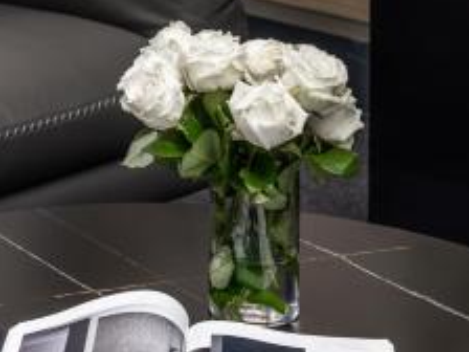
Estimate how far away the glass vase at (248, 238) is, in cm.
259.9
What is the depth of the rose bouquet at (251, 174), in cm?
252.4
